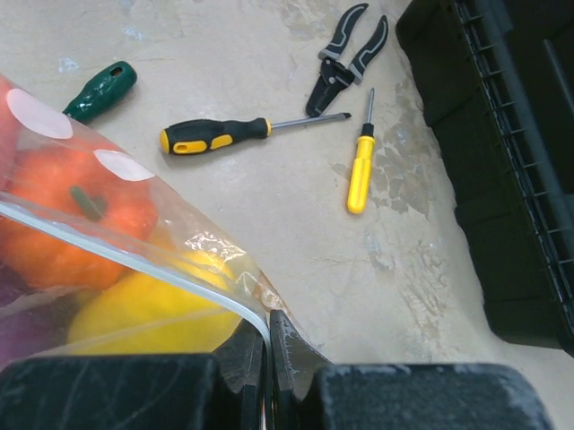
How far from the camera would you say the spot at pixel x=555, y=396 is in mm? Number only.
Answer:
409
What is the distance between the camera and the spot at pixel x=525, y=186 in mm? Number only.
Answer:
326
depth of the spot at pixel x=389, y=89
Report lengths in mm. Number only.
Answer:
450
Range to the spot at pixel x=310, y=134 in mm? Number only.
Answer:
402
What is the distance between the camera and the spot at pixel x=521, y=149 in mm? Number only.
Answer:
331
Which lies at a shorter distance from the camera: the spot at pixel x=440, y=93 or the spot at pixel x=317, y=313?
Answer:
spot at pixel x=317, y=313
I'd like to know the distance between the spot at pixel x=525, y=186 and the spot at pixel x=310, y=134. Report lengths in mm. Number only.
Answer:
197
